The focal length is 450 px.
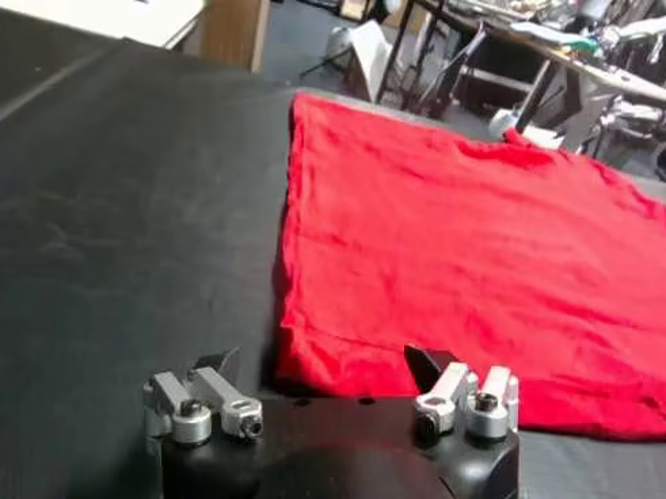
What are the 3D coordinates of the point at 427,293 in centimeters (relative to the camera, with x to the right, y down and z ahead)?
(6.8, 3.2, 32.6)

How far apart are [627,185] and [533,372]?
0.464m

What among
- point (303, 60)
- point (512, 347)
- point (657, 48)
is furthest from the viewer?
point (303, 60)

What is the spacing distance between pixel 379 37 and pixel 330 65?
20.93 inches

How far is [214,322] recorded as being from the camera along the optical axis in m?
0.248

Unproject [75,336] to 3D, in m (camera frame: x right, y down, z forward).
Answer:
(-0.129, 0.044, 0.214)

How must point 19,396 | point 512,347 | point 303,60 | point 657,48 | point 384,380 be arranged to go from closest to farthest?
point 19,396, point 384,380, point 512,347, point 657,48, point 303,60

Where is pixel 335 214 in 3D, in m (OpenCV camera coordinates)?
(0.002, -0.029, 0.372)

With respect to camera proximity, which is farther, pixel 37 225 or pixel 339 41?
pixel 339 41

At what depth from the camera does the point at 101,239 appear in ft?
0.895

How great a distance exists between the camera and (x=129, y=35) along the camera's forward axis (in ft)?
2.039

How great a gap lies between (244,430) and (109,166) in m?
0.269

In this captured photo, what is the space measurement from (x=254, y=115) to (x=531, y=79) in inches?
151.29

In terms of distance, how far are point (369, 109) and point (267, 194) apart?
30.5 centimetres

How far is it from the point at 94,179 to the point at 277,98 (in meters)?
0.281

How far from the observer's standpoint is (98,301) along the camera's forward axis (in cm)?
23.5

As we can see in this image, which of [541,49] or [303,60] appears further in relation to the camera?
[303,60]

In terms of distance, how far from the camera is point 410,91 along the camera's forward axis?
2.304 metres

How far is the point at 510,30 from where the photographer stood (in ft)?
6.227

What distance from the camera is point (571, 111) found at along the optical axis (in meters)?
2.805

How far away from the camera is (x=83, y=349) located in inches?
8.26

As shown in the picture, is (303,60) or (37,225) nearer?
(37,225)

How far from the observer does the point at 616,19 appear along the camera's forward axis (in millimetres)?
2530
